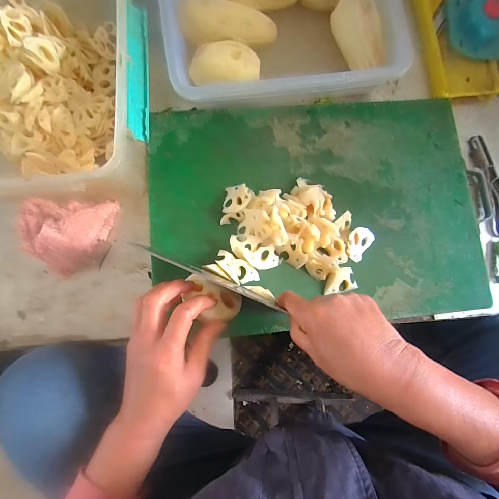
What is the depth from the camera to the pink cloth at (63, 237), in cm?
37.4
